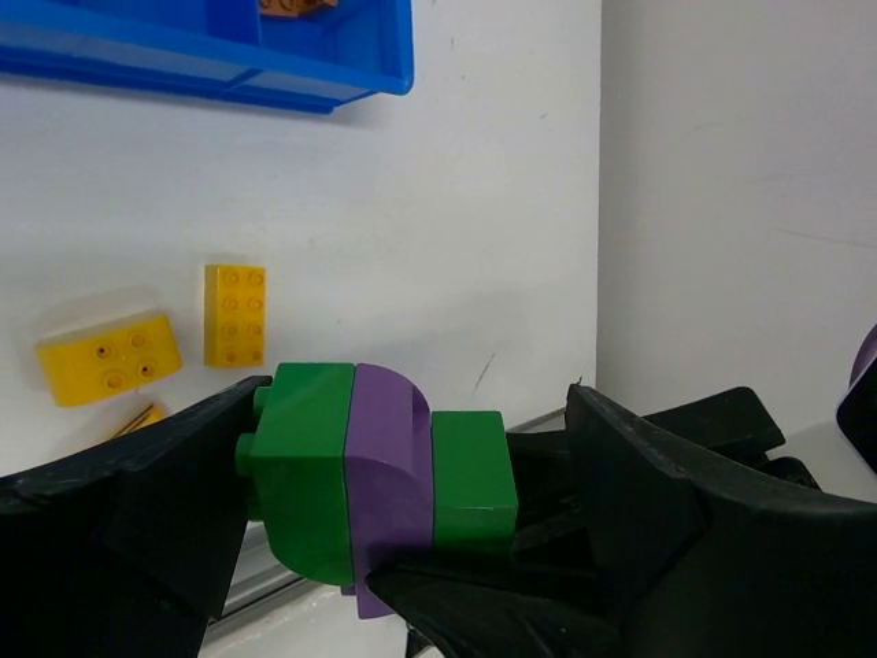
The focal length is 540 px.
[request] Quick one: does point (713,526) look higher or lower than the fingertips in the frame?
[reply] In the frame, point (713,526) appears lower than the fingertips.
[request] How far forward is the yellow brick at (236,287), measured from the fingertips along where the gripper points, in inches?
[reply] The approach-axis offset between the TCP and the yellow brick at (236,287) is 5.8 inches.
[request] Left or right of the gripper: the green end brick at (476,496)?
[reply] In this image, the green end brick at (476,496) sits on the gripper's right.
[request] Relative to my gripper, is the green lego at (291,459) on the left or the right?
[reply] To bring the tool in line with the green lego at (291,459), nudge it left.
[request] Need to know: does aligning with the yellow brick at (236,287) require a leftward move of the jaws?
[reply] Yep
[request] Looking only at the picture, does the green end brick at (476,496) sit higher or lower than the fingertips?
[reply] In the picture, the green end brick at (476,496) appears lower than the fingertips.
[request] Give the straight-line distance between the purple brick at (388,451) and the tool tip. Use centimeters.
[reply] The distance separating the purple brick at (388,451) from the fingertips is 3.5 centimeters.
